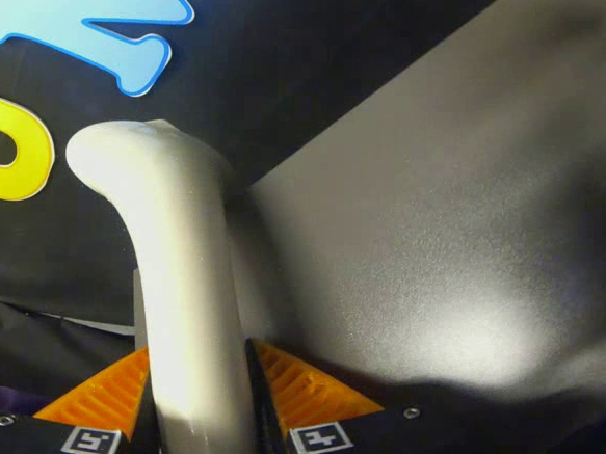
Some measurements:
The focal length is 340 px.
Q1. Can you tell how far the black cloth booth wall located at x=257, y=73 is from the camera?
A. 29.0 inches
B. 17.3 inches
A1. B. 17.3 inches

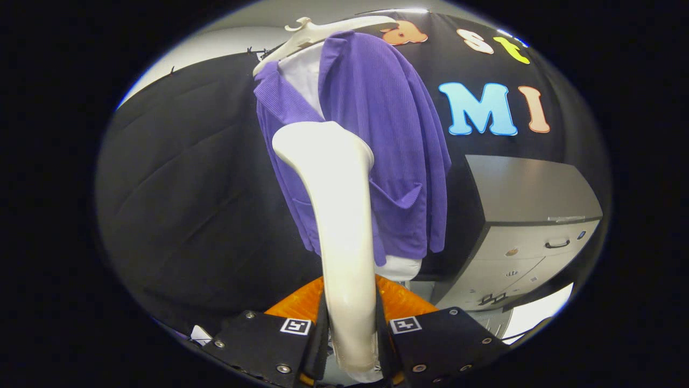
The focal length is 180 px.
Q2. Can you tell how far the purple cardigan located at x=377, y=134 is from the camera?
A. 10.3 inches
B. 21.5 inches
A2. A. 10.3 inches

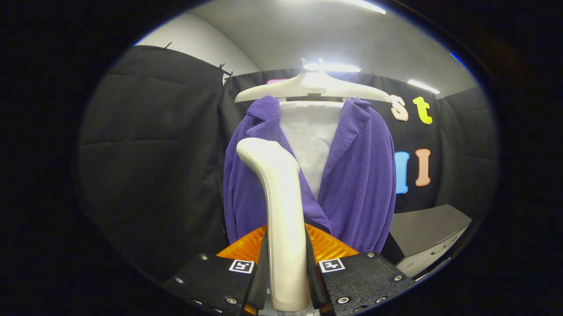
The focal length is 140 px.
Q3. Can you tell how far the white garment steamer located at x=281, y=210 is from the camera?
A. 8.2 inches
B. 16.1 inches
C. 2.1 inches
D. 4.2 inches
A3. D. 4.2 inches

